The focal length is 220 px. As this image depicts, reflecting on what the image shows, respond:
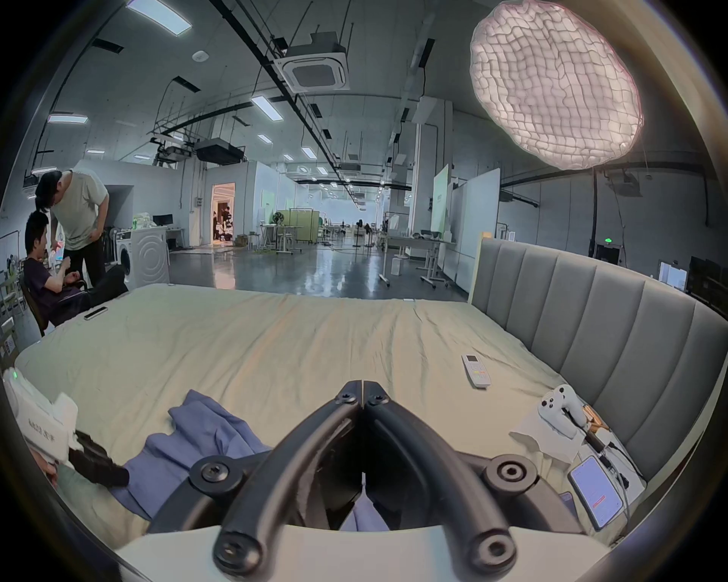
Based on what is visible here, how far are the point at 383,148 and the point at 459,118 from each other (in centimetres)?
291.1

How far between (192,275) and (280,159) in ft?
18.251

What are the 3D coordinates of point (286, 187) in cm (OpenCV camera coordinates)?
(-269.6, -359.0, 657.6)

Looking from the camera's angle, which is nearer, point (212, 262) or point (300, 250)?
point (212, 262)

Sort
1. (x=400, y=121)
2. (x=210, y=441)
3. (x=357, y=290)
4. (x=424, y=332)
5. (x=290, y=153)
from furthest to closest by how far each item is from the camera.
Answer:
(x=290, y=153), (x=400, y=121), (x=357, y=290), (x=424, y=332), (x=210, y=441)

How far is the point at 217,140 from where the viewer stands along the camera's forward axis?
14.093ft

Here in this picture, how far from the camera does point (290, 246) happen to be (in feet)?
18.879

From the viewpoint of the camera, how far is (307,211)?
6.461 meters

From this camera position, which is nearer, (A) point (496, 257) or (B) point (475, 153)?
(A) point (496, 257)

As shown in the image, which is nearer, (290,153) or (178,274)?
(178,274)

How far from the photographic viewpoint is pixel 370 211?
6.778 m

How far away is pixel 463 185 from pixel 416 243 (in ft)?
4.633

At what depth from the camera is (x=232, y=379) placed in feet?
1.317

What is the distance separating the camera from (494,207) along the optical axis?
7.244 ft

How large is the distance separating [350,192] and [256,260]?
153.01 inches

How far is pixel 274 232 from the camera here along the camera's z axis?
6.013 m

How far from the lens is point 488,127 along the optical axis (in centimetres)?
481.2

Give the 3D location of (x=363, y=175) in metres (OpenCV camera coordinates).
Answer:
(-0.016, -4.082, 6.903)

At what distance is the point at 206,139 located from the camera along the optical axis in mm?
4543

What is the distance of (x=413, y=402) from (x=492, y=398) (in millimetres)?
195

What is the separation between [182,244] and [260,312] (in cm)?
747.7

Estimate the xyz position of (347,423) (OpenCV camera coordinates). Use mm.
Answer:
(-7, 53, 76)

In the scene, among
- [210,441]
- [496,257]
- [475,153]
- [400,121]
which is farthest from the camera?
[475,153]
